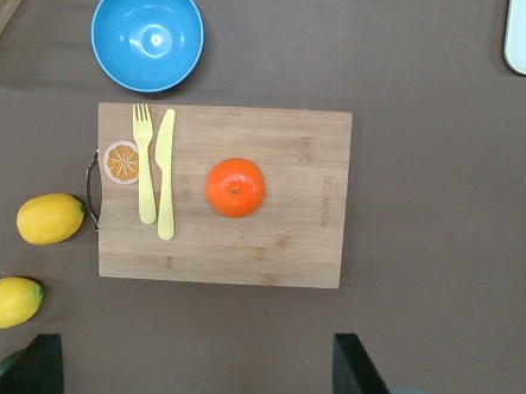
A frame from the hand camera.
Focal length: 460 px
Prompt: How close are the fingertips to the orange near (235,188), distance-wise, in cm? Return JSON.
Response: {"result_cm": 38.9}

